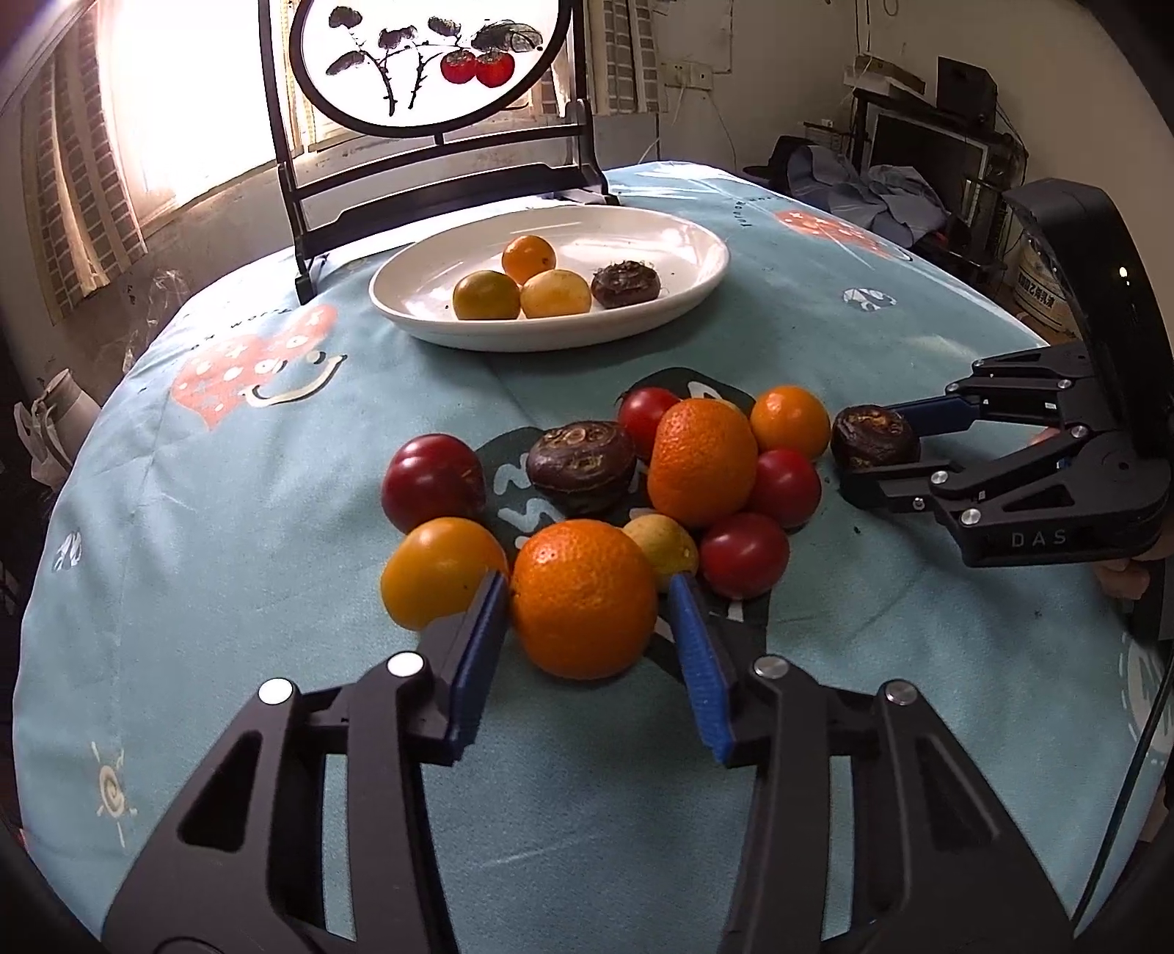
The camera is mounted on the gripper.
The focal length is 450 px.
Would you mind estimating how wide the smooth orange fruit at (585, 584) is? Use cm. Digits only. 3.8
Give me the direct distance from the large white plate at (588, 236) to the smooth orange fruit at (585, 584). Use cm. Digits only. 36.0
